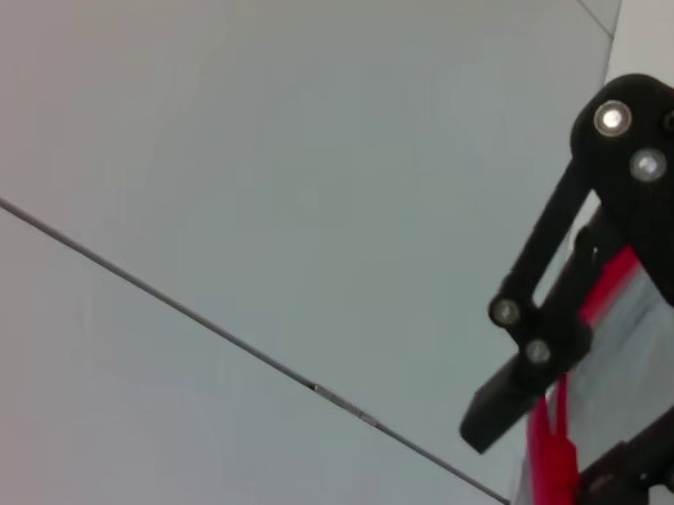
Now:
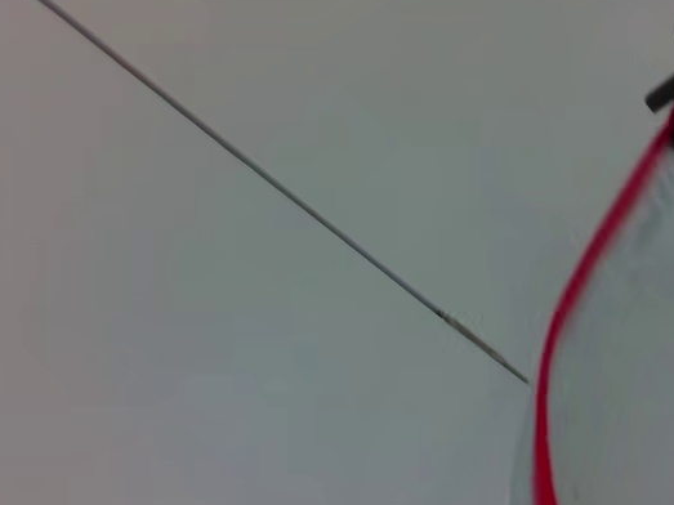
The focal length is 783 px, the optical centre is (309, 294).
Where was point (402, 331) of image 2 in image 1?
[260, 408]
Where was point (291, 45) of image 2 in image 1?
[105, 108]
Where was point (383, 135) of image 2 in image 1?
[220, 197]
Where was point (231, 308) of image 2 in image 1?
[53, 412]
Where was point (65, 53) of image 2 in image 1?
out of view
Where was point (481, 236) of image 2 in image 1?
[338, 293]
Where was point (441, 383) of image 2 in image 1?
[308, 458]
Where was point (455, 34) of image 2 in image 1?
[292, 82]
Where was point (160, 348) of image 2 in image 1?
out of view
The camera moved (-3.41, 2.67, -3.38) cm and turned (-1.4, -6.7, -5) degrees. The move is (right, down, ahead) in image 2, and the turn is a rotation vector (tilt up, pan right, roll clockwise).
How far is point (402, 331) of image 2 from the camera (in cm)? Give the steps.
Match in image 1: (260, 408)
Lens distortion: small
Corrected for the turn = (260, 408) rotated by (1.4, 6.7, 5) degrees = (343, 388)
Parallax in x = 343 − 402 = -59 px
Pixels from centre = 343 − 309 = 34 px
Depth = (focal length × move right − pixels from centre × move ahead) / parallax = (783 × (-3.41) − 34 × (-3.38)) / (-59) = (-2670.03 − (-114.92)) / (-59) = -2555.11 / (-59) = 43.3 cm
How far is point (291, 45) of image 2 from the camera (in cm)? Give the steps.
Match in image 1: (105, 108)
Lens distortion: small
Corrected for the turn = (105, 108) rotated by (1.4, 6.7, 5) degrees = (217, 79)
Parallax in x = 217 − 291 = -74 px
Pixels from centre = 217 − 309 = -92 px
Depth = (focal length × move right − pixels from centre × move ahead) / parallax = (783 × (-3.41) − (-92) × (-3.38)) / (-74) = (-2670.03 − 310.96) / (-74) = -2980.99 / (-74) = 40.3 cm
